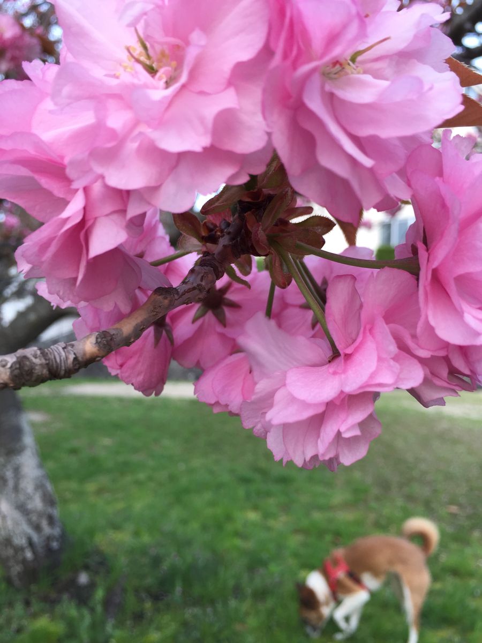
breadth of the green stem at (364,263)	0.002 meters
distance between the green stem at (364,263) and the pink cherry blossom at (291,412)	0.049 meters
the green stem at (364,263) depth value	0.251 meters
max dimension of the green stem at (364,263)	0.036 meters
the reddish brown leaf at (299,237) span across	0.008 meters
